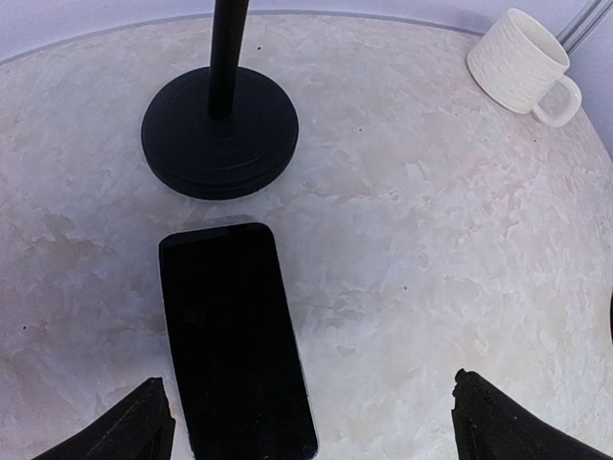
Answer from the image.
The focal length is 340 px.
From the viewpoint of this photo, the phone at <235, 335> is 7.0 in away.
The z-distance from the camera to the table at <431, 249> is 9.1 in.
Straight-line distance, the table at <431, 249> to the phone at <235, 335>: 5.8 in.
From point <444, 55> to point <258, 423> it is 15.4 in.
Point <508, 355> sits 8.4 in from the camera.
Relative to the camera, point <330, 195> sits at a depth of 9.1 in.
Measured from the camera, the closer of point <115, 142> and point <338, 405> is point <338, 405>.
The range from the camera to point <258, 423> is 6.4 in.
